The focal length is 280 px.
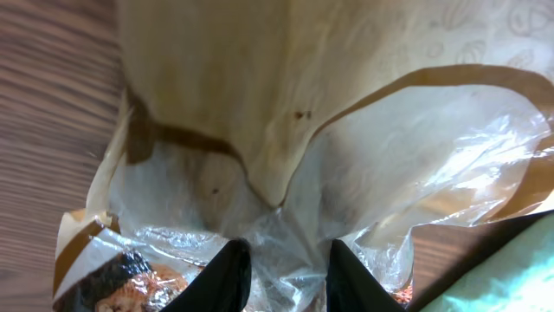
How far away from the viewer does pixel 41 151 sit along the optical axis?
0.100 meters

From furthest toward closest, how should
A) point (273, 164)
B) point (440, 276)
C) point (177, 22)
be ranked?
1. point (440, 276)
2. point (273, 164)
3. point (177, 22)

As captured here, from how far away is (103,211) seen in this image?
11.3 centimetres

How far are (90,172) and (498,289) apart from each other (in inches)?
7.13

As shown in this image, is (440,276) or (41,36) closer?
(41,36)

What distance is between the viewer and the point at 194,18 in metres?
0.078

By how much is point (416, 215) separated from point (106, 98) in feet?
0.402

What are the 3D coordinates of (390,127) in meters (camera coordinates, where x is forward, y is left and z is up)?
(0.094, -0.038, 0.010)

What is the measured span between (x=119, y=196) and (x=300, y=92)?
80 millimetres

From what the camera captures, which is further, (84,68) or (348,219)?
(348,219)

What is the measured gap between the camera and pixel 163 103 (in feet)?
0.298

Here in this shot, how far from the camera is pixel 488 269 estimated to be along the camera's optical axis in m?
0.130

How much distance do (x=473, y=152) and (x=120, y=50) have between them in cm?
12.0

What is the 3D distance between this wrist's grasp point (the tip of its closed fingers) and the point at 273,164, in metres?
0.032

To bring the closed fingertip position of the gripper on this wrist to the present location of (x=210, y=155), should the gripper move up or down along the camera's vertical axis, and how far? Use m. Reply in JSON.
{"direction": "up", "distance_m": 0.034}

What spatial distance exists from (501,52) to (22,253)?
0.682 ft

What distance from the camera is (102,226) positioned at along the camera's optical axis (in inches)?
4.61

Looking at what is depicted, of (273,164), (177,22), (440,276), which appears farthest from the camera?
(440,276)

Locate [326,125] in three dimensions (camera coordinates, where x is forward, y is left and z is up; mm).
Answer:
(94, -16, 10)

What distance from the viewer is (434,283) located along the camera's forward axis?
5.58 inches

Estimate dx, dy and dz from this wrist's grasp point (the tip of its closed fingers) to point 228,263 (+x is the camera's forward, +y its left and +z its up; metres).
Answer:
(-0.020, 0.012, 0.005)

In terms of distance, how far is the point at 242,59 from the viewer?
0.084 m

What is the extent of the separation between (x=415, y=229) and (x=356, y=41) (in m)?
0.084

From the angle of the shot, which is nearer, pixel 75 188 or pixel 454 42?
pixel 454 42

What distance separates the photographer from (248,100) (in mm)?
89

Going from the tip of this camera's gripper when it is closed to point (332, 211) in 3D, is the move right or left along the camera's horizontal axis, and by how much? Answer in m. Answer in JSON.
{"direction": "right", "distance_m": 0.023}

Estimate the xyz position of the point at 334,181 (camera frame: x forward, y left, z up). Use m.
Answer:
(0.106, -0.021, -0.009)
